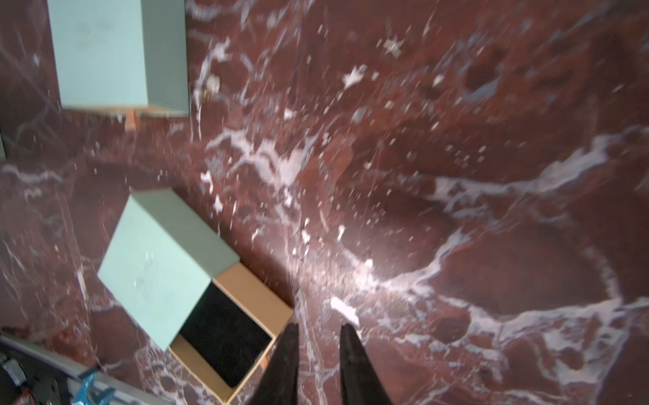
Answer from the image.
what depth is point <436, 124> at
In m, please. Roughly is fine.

Approx. 0.14m.

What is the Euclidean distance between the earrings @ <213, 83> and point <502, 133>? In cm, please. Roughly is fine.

Approx. 20cm.

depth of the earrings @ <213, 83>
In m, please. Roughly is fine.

Approx. 0.18m.

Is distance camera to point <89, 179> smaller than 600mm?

Yes.

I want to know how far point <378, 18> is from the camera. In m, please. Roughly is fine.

Approx. 0.14m.

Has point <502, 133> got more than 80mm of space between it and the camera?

Yes.

